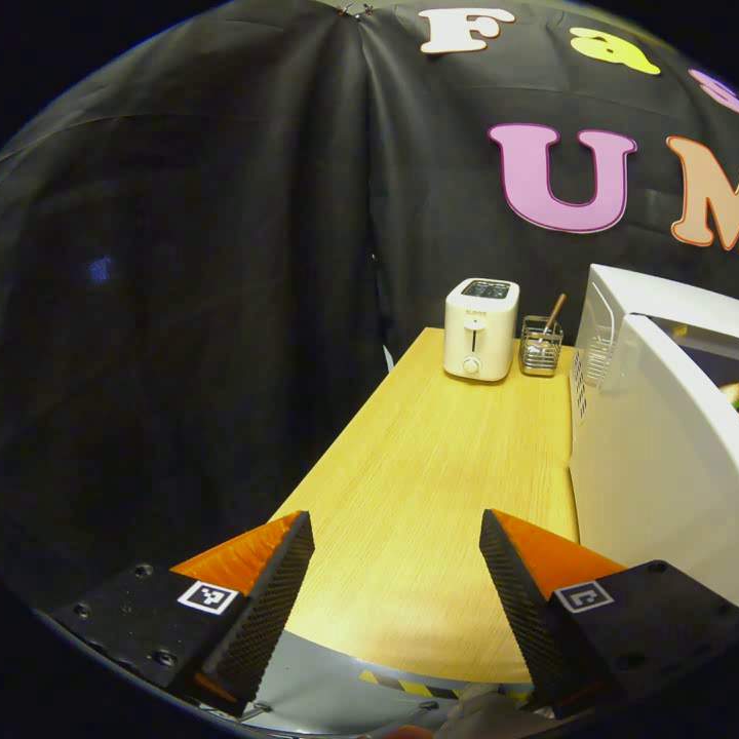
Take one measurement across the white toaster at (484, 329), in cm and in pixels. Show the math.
True size: about 12.1 cm
Endpoints: (445, 325), (513, 332)
Size in the image = sqrt((513 - 445)^2 + (332 - 325)^2) = 68 px
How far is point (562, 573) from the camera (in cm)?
8.0
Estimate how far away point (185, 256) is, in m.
0.362
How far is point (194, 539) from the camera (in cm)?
43.3
